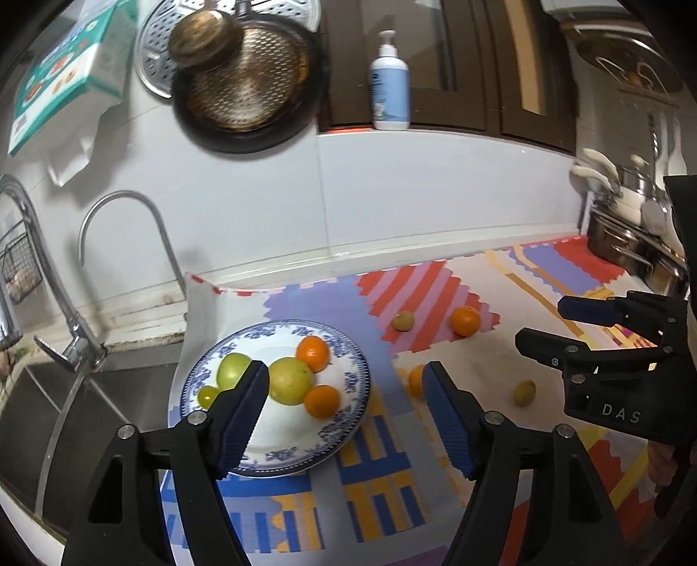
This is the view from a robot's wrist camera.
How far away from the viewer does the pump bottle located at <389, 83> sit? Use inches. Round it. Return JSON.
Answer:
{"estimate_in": 13}
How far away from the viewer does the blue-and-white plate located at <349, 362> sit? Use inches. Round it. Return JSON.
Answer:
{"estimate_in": 12}
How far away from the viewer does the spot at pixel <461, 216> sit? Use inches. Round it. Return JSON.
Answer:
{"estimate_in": 18}
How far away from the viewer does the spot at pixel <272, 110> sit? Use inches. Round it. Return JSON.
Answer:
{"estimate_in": 11}
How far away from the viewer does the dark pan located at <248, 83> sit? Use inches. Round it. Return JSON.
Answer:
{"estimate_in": 10}
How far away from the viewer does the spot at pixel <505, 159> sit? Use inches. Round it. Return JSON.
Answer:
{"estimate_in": 16}
